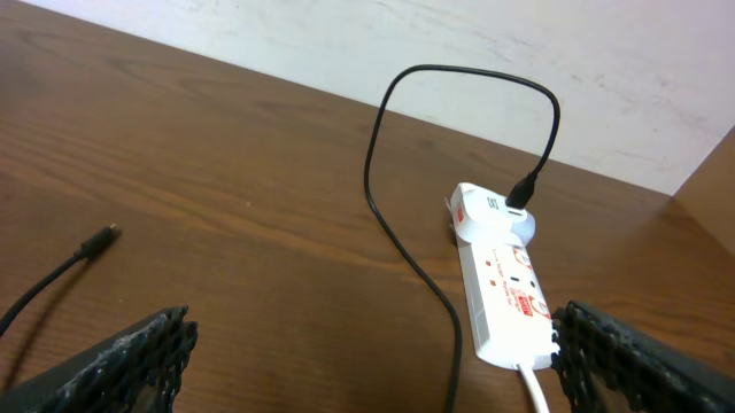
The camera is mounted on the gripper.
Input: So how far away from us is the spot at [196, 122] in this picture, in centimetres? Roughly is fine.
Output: I'd estimate 42 centimetres.
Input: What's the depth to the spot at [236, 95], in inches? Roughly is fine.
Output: It's about 19 inches away.
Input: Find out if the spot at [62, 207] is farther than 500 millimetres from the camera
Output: Nope
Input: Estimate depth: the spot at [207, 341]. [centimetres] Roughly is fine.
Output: Roughly 23 centimetres.
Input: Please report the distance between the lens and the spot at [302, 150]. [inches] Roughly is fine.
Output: About 17 inches from the camera.
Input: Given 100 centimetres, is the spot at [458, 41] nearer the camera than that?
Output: Yep
